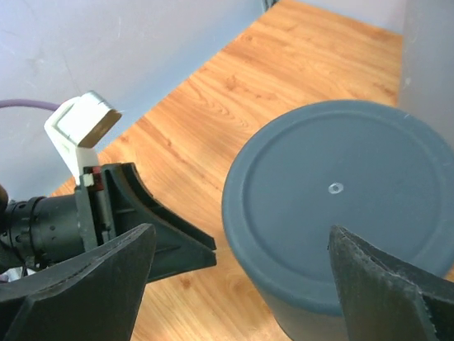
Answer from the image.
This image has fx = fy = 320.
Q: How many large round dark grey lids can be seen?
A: There is one large round dark grey lid.
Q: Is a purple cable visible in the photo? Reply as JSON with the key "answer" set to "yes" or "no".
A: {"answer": "yes"}
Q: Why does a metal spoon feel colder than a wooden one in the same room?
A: Metal conducts heat away from your hand faster than wood does.
Q: How much further along its pointing direction must the tool tip go to reach the level of the smooth round disc at (347, 206)?
A: 4.1 centimetres
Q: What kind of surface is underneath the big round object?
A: a light wood-grain surface
Q: So is the smooth round disc at (347, 206) left of the fingers, or right of them?
A: right
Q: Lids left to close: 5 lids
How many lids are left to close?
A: 5 lids
